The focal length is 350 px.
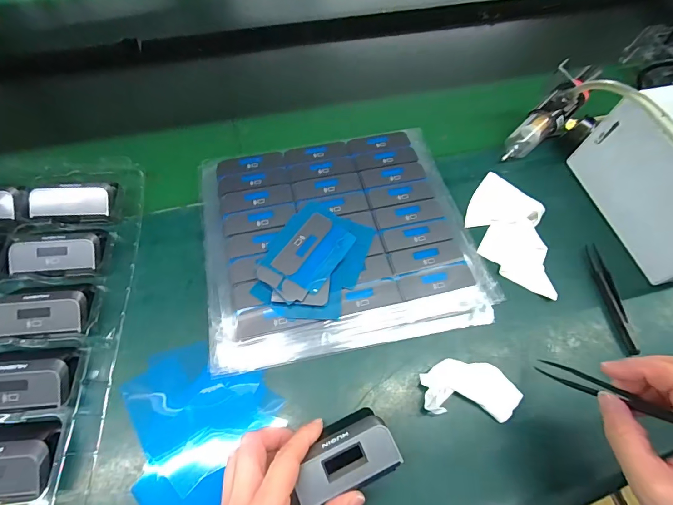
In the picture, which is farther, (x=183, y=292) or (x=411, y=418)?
(x=183, y=292)

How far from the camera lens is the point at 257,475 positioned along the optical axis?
9.04 inches

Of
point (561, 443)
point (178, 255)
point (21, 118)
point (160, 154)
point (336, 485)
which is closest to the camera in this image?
point (336, 485)

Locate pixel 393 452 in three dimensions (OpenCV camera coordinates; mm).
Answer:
(40, 140, 245)

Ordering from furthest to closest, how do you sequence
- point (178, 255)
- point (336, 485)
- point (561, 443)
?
point (178, 255)
point (561, 443)
point (336, 485)

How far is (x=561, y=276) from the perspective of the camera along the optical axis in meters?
0.357

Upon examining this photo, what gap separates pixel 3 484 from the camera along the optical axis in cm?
24.1

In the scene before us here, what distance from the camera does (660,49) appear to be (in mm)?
503

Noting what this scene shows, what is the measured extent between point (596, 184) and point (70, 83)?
775 mm

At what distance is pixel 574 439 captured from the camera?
29.2cm

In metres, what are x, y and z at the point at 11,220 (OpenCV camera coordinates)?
(-0.321, -0.031, 0.346)

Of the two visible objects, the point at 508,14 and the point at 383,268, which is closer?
the point at 383,268

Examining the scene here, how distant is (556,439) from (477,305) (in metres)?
0.124

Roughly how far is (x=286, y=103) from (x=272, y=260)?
39.7 centimetres

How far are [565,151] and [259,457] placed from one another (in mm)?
466

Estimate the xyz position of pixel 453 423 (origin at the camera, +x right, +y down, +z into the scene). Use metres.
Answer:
(0.097, 0.141, 0.290)

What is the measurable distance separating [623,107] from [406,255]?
26.8cm

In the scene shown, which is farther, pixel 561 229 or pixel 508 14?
pixel 508 14

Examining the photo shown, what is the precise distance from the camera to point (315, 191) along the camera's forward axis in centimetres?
37.4

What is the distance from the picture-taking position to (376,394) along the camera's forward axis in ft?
0.989

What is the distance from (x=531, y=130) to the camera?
1.371ft

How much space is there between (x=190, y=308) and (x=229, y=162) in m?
0.168

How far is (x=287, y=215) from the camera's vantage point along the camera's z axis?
0.357m
